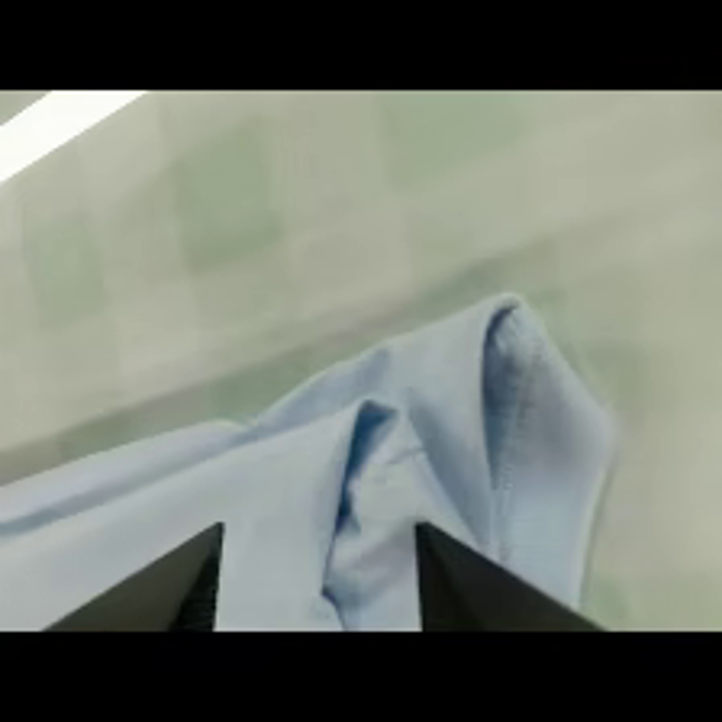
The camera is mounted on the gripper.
- Is it more than 0.12 meters from the camera to the point at <253, 410>? True or false?
- true
- Report the depth value at the point at <249, 501>. Roughly is fine.
- 0.25 meters
- Depth of the point at <72, 262> from the viewer? Roughly is fine.
- 0.30 meters
- Along the viewing direction, how far away is the point at <230, 594>? Roughly is fine.
- 0.26 meters
- How far away from the viewer does the point at <456, 391> sit? Roughly is fine.
- 0.21 meters
- What's the depth to the point at <559, 501>? Roughly is fine.
- 0.20 meters
- Please report the distance between the lens and the point at <352, 436>. Roughly is fine.
- 0.23 meters
